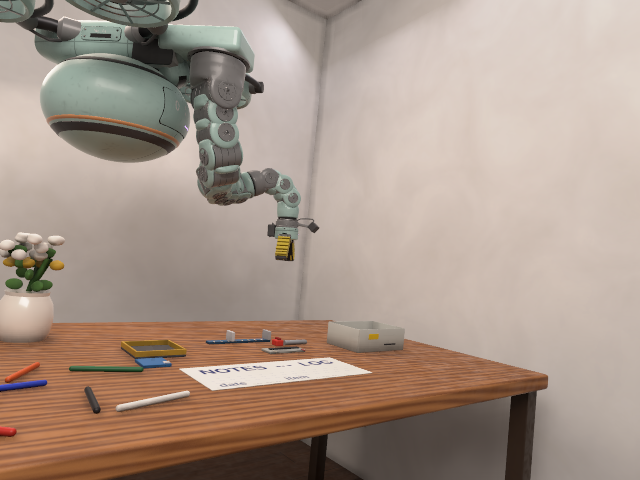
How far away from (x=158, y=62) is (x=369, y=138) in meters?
1.48

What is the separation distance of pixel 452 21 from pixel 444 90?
1.020 ft

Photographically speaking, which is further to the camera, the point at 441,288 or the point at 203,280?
the point at 203,280

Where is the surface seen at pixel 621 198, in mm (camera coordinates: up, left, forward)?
(132, -956, 1471)

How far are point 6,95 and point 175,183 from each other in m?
0.75

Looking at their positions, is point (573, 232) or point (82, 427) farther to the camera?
point (573, 232)

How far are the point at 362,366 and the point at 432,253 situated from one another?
872 millimetres

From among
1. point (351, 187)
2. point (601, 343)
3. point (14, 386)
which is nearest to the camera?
point (14, 386)

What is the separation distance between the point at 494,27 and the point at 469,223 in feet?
2.65

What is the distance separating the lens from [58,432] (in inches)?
26.69

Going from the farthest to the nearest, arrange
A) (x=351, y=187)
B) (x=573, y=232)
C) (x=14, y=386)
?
(x=351, y=187)
(x=573, y=232)
(x=14, y=386)

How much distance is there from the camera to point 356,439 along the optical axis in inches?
89.65

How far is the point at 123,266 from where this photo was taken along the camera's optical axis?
2131 mm

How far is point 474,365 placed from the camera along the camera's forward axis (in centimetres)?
146.0

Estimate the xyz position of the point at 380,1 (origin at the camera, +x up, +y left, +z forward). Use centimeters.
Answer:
(126.3, -32.0, 245.7)

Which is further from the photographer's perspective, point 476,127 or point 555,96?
point 476,127

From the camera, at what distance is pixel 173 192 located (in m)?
2.27

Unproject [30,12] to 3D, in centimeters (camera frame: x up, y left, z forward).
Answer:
(47.9, 61.0, 97.8)

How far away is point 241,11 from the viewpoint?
2.47 m

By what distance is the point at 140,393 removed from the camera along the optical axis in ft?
2.91

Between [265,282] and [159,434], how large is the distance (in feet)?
6.24

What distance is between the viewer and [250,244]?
2538 mm

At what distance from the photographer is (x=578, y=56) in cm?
162.0
